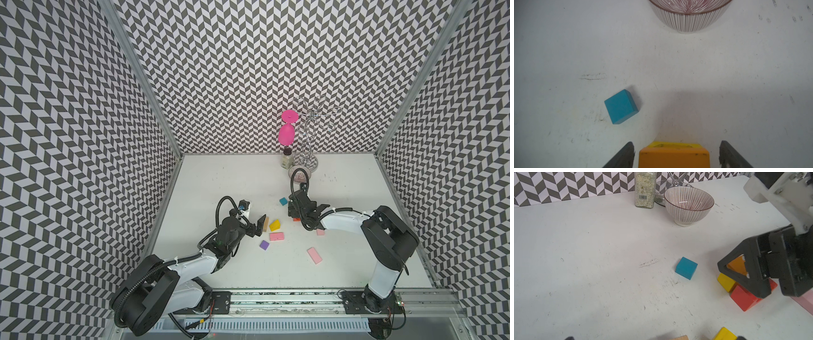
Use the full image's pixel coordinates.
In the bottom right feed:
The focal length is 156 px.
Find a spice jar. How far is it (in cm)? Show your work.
Location: (645, 183)
Edges: (635, 180), (655, 180)
Size in pixels = 655 − 635 = 20 px
Physical size ≈ 5.0 cm
Depth = focal length × physical size / size in pixels = 156 × 5.0 / 20 = 39.0 cm
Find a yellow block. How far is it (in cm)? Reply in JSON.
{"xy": [725, 282], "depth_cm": 26.2}
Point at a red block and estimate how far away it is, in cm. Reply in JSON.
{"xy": [743, 298], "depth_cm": 23.8}
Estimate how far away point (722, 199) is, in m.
0.51
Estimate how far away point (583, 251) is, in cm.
30.1
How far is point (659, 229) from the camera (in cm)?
37.0
